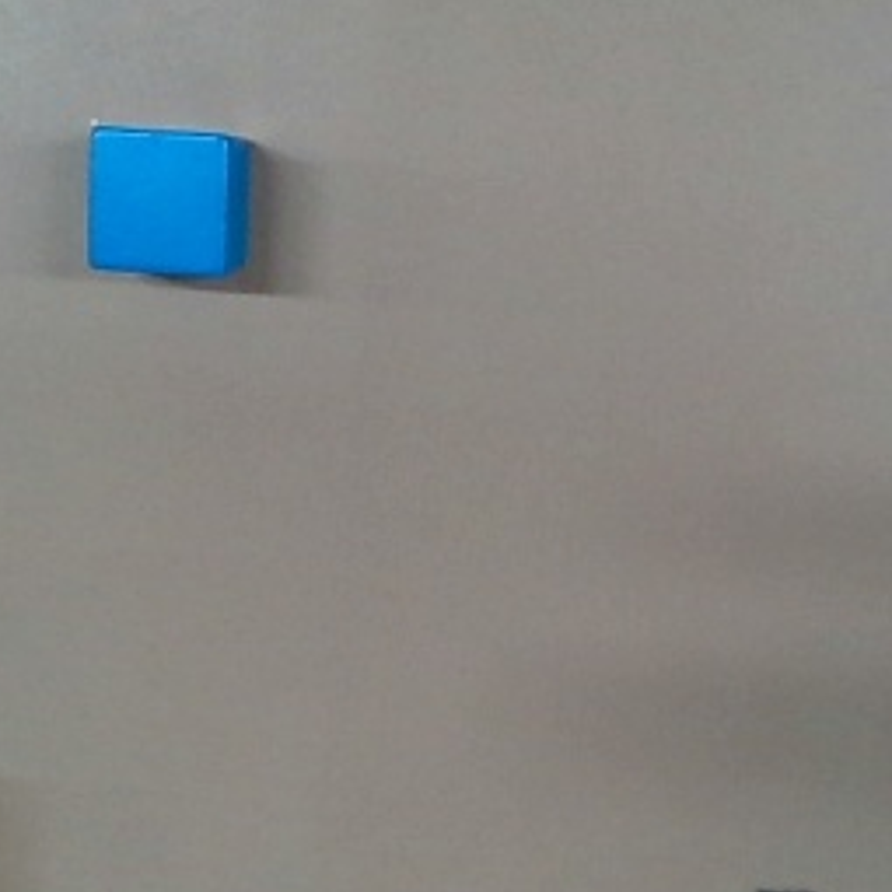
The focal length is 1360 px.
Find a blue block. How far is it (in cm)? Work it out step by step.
Pixel: (173, 190)
Edges: (88, 198), (245, 207)
Size in pixels = sqrt((245 - 88)^2 + (207 - 198)^2) = 157 px
Real size ≈ 5.5 cm
Depth = focal length * real size / size in pixels = 1360 * 5.5 / 157 = 47.6 cm
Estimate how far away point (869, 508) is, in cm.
54.4
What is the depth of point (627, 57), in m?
0.510
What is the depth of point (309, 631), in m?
0.554
